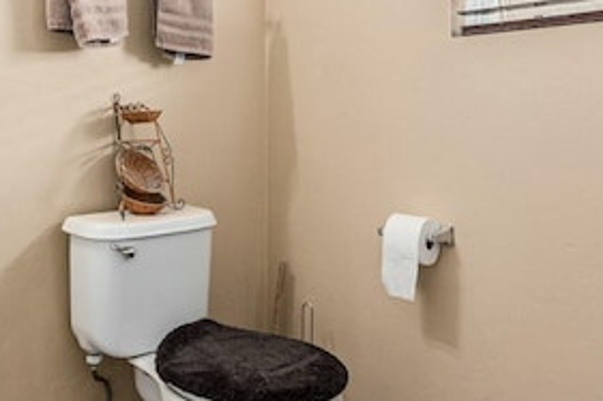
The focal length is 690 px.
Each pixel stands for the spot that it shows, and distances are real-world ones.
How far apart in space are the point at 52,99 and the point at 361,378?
1.21 m

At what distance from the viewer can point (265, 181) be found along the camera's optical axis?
2313mm

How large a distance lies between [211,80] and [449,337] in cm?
98

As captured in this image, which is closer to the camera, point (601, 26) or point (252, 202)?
point (601, 26)

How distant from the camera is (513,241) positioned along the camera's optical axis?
183cm

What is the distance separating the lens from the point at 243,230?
2.25 meters

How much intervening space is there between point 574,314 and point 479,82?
59 cm

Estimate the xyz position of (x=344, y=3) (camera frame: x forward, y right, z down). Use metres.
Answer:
(2.05, 0.12, -0.58)

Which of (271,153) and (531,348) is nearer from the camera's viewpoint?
(531,348)

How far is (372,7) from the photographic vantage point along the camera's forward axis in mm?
1989

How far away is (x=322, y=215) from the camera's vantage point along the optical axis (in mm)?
2176

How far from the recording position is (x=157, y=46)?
73.5 inches

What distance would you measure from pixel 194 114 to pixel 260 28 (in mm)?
411

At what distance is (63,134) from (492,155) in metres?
1.08

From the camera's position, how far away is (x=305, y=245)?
223 cm

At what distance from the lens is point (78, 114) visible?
173 centimetres

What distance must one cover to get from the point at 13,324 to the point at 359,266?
99 cm

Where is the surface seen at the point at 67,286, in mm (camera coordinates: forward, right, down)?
(1748, -614, 226)

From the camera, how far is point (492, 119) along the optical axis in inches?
71.9

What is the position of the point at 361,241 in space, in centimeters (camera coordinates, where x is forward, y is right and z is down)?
(209, 16, 11)
